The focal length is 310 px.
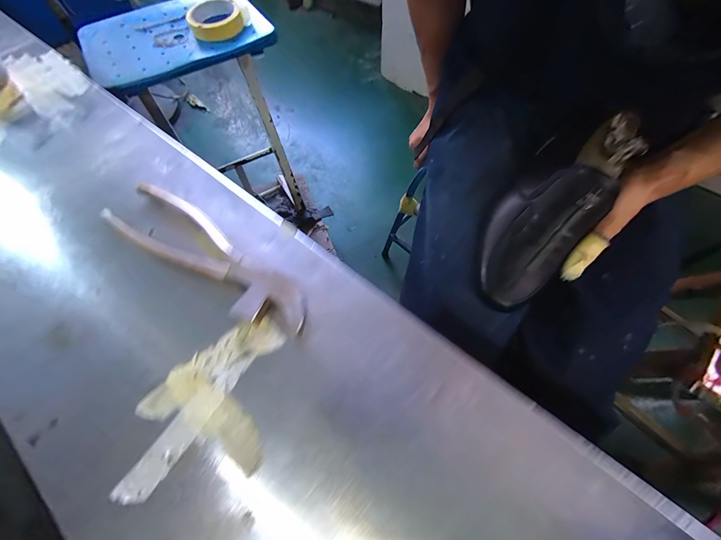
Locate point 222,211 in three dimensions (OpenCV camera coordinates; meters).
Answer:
(-0.123, -0.053, 0.272)

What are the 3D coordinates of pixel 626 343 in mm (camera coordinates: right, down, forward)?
(308, 85, 354)

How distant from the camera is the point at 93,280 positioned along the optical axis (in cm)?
23.3

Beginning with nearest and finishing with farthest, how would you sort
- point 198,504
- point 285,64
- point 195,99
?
point 198,504 → point 195,99 → point 285,64

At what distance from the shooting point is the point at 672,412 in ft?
2.40

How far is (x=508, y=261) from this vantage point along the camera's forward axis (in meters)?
0.35

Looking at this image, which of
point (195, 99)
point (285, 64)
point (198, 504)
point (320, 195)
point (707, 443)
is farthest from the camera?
point (285, 64)

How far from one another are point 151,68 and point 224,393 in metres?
0.59

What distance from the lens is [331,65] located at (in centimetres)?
157.3

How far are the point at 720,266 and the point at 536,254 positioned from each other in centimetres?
56.1

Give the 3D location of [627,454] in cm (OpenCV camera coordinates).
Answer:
(63.0, 43.5, 72.3)

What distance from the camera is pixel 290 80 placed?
5.003ft

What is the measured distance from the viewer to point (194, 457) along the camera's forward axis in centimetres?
18.2

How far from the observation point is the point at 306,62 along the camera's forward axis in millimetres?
1595

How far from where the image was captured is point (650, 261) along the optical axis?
14.31 inches

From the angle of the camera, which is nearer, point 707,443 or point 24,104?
point 24,104

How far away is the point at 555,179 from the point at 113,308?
17.17 inches

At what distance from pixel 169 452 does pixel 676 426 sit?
3.343 ft

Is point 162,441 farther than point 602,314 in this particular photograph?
No

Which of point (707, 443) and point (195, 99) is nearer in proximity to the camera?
point (707, 443)

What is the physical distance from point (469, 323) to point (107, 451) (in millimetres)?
383

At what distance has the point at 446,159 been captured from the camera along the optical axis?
0.44 meters

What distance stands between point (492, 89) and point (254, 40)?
432 mm
